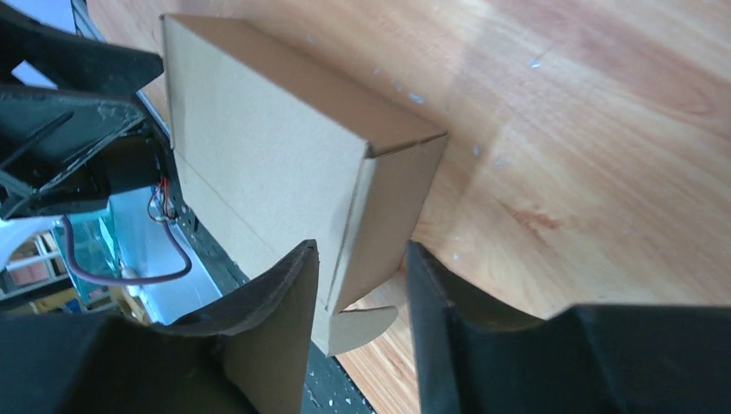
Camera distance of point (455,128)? Around 0.162 m
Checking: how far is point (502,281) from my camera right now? Around 0.167 m
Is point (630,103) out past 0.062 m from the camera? Yes
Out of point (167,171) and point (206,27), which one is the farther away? Point (167,171)
